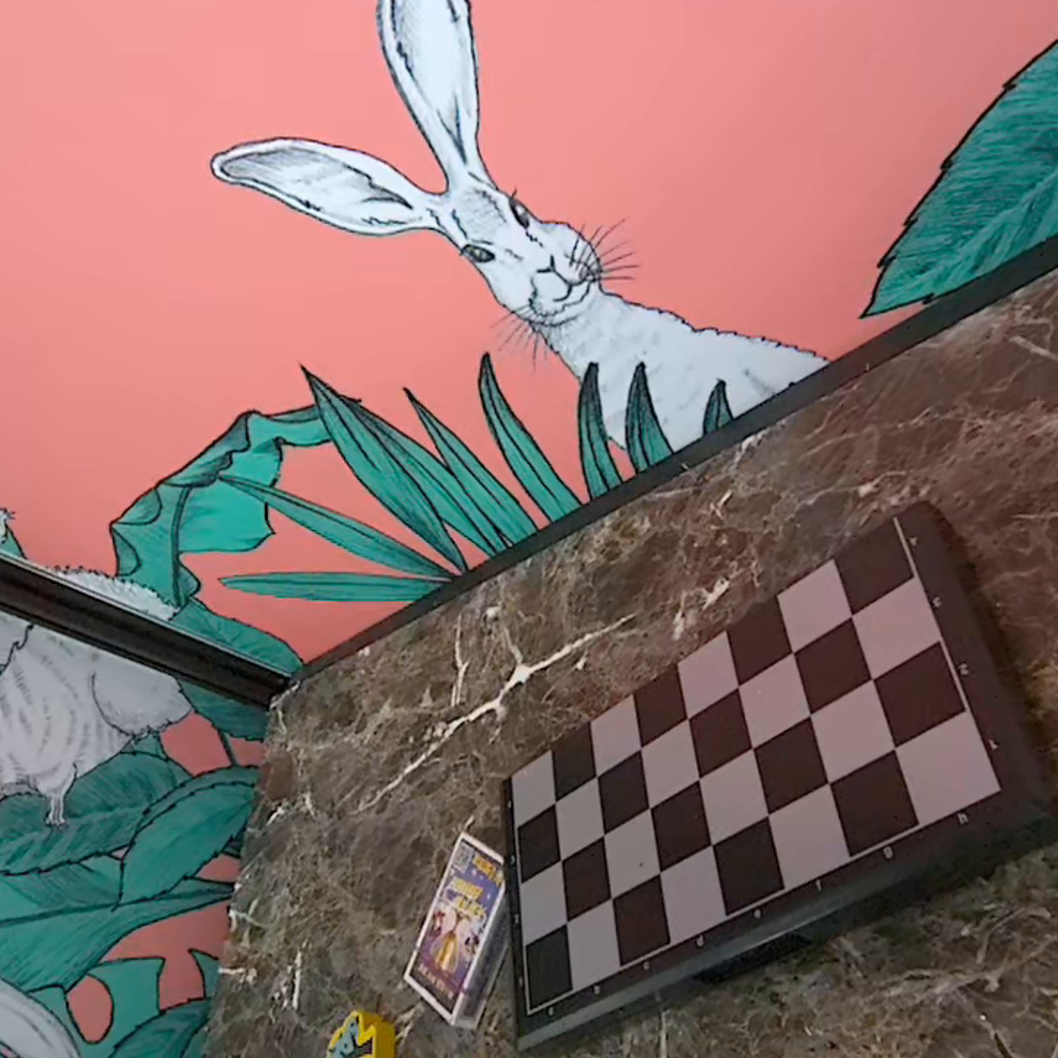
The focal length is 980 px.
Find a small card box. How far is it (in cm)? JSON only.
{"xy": [458, 940], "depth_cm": 56.9}
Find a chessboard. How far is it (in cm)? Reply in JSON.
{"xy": [818, 768], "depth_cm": 41.9}
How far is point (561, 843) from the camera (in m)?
0.519
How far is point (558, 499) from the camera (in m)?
0.698
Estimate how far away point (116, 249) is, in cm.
54.7
